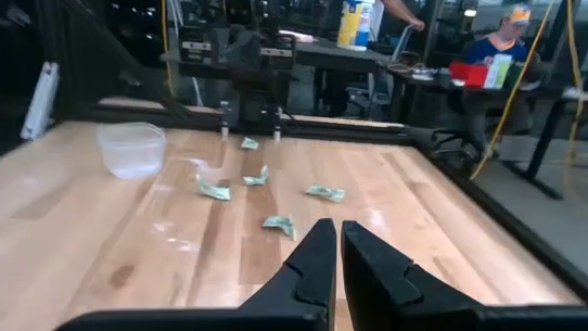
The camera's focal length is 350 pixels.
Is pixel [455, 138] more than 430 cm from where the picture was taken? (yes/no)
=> no
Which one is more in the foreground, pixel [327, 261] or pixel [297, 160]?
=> pixel [327, 261]
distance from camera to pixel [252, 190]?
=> 52.0 cm
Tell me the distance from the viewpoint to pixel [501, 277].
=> 38.5 cm
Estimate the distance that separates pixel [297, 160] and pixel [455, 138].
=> 283.1 cm
